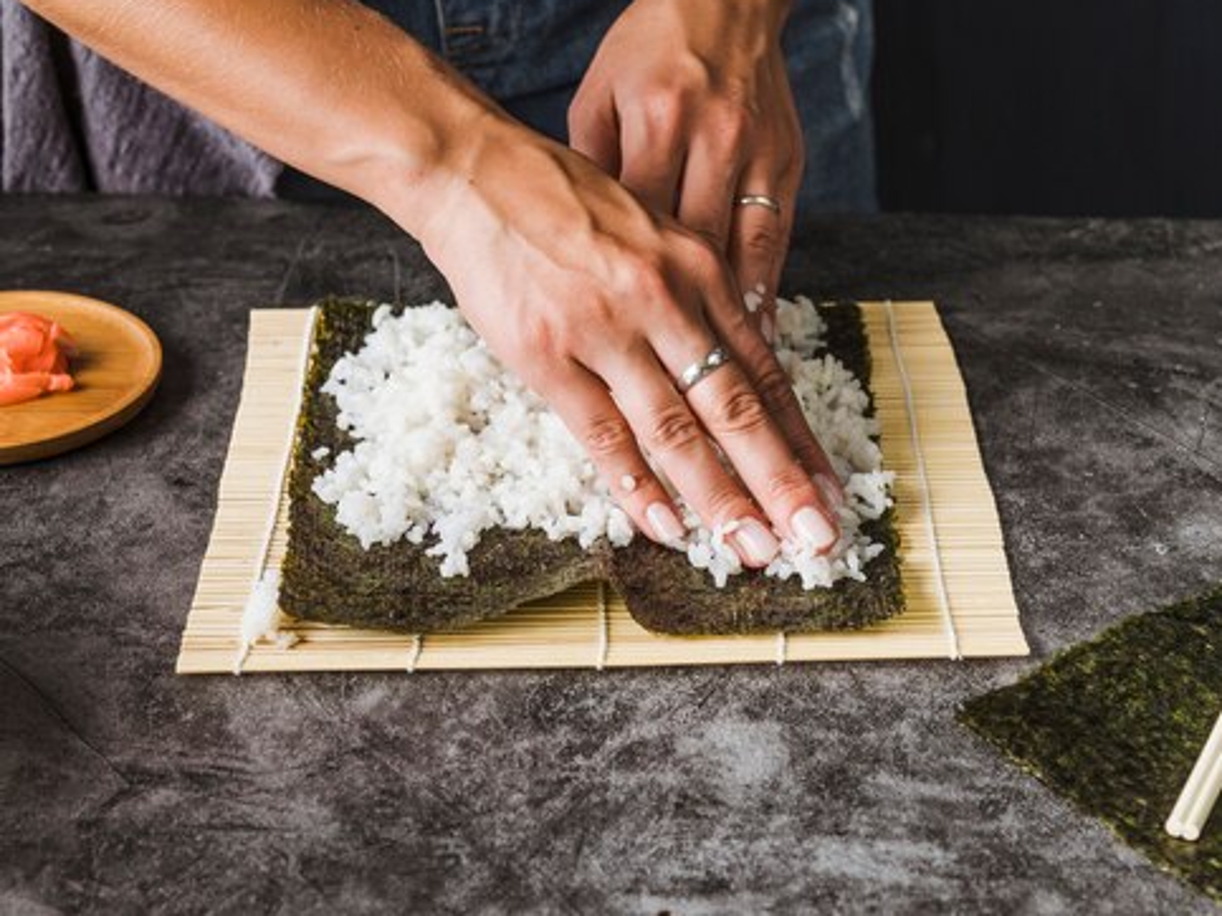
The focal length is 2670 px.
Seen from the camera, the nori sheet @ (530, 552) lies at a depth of 847mm.
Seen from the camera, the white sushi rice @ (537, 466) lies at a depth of 874mm.
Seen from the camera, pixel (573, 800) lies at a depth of 762mm.
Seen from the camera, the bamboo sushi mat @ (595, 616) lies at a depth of 835mm.
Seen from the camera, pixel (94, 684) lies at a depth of 800mm.
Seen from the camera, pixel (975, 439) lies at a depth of 927mm.
